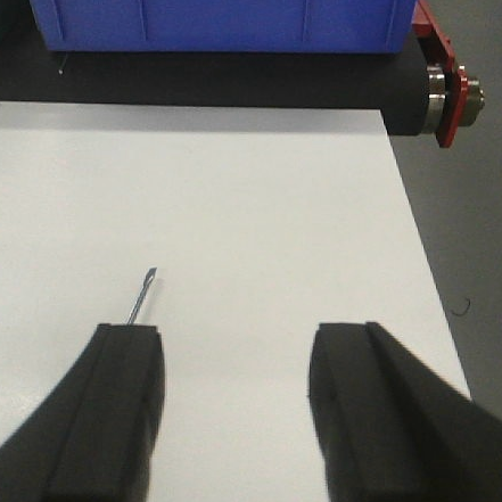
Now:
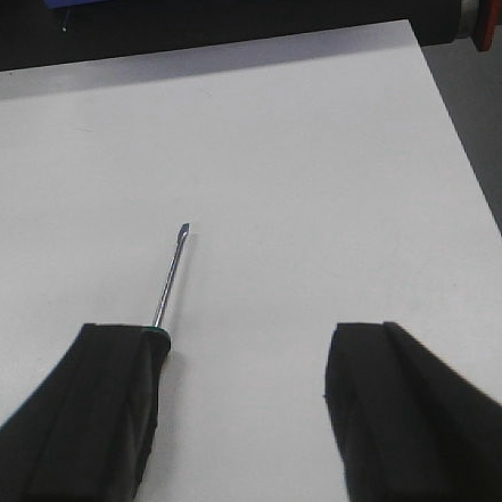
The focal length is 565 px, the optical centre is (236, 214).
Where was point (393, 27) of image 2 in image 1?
[366, 115]
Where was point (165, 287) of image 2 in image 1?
hidden
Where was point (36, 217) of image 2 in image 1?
[7, 245]
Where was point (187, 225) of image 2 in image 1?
[154, 270]
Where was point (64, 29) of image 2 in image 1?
[60, 71]
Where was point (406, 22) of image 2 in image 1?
[378, 112]
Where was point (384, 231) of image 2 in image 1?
[339, 299]
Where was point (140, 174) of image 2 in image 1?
[115, 217]
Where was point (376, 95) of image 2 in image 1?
[344, 173]
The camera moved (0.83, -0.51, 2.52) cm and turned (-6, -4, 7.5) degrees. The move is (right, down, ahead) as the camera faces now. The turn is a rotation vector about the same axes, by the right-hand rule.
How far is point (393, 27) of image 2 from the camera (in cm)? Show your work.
In image 1: (366, 115)
Lens distortion: small
Without the rotation = (366, 115) rotated by (6, 4, -7.5) degrees = (393, 31)
Disparity in y = 31 - 27 = 4 px, too small to triangulate
Depth by eye ≈ 61.4 cm
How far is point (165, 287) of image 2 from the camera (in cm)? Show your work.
In image 1: hidden, so can't triangulate
Depth by eye ≈ 40.8 cm
